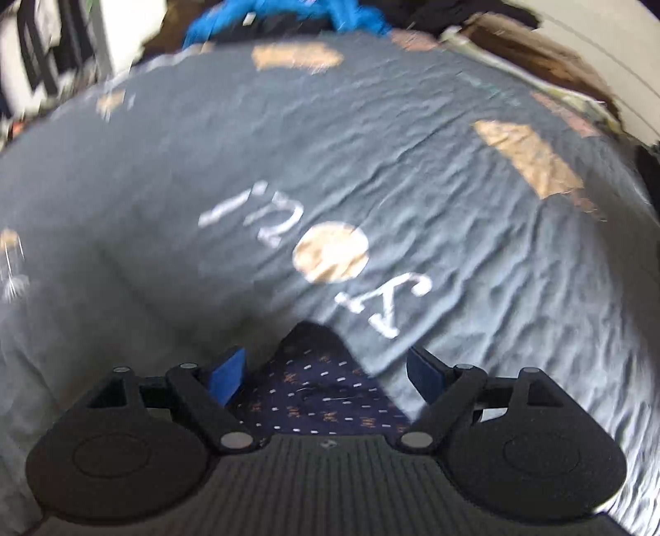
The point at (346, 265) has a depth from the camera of 23.8 cm.
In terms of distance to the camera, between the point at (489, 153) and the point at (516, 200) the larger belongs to the point at (489, 153).
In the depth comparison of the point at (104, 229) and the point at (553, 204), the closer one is the point at (104, 229).
